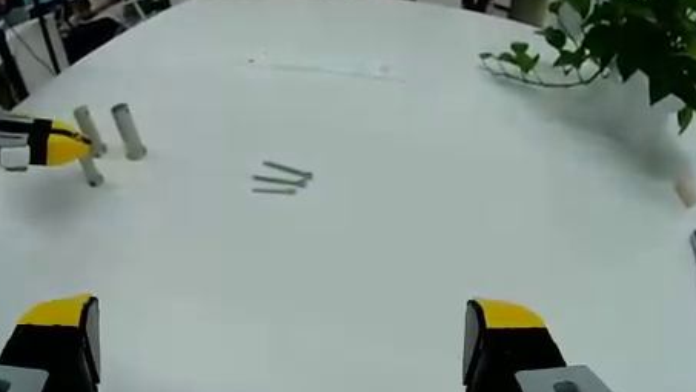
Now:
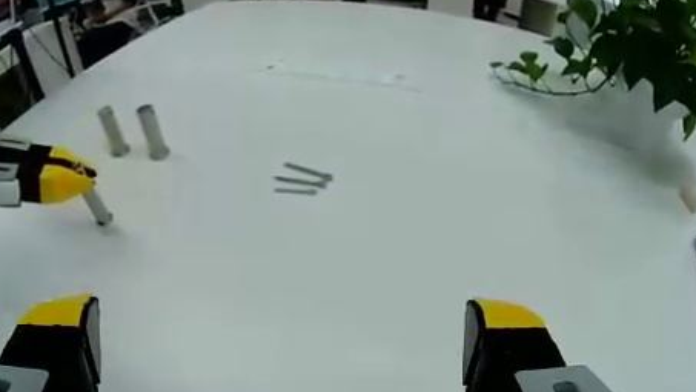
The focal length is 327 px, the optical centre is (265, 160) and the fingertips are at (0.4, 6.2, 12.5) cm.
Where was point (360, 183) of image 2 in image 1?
[345, 179]
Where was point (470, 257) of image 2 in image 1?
[462, 255]
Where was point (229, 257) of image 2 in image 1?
[209, 259]
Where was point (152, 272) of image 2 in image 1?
[134, 273]
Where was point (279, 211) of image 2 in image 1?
[262, 209]
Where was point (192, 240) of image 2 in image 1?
[172, 241]
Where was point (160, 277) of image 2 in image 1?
[142, 278]
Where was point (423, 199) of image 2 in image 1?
[410, 195]
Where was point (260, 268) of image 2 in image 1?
[240, 271]
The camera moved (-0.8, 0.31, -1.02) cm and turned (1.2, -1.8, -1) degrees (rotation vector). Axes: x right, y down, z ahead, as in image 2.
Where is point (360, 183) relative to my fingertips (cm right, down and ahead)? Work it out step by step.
In image 1: (345, 179)
Lens distortion: small
Corrected for the turn = (345, 179) rotated by (-1.2, 1.8, 1) degrees = (356, 188)
Disparity in y = 188 - 183 = 5 px, too small to triangulate
Depth by eye ≈ 31.2 cm
Right of the camera ≈ 9.3 cm
Down from the camera ≈ 2.3 cm
From the fingertips = (right, down, depth) - fingertips = (9.3, 2.3, 31.2) - (0.4, 6.2, 12.5) = (8.9, -3.9, 18.7) cm
Between the fingers? no
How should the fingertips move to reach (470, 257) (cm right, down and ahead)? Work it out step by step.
In image 1: (462, 255)
Lens distortion: too large to triangulate
Depth by eye ≈ 22.7 cm
Right of the camera ≈ 17.3 cm
Down from the camera ≈ 8.2 cm
From the fingertips = (right, down, depth) - fingertips = (17.3, 8.2, 22.7) - (0.4, 6.2, 12.5) = (16.9, 2.0, 10.2) cm
Between the fingers? no
